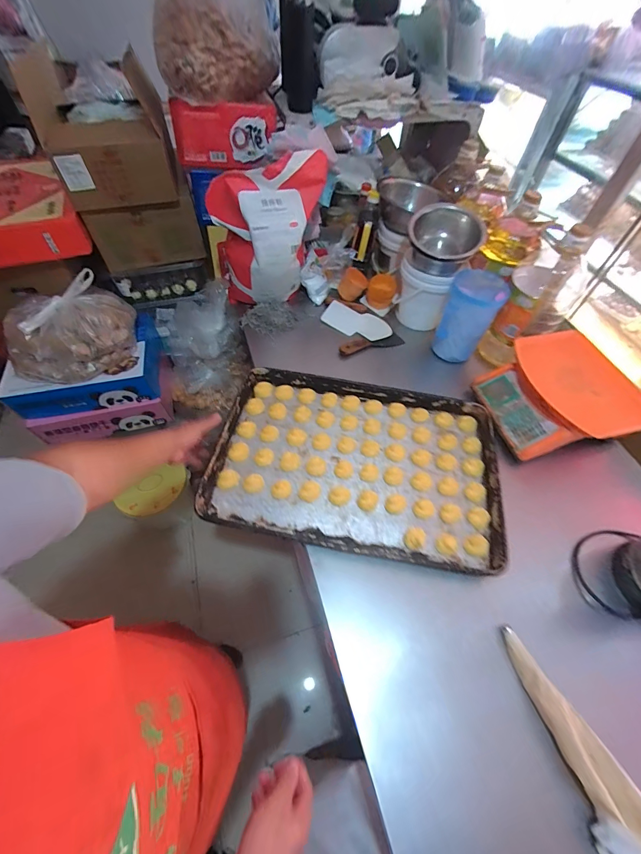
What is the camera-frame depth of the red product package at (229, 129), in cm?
87.6
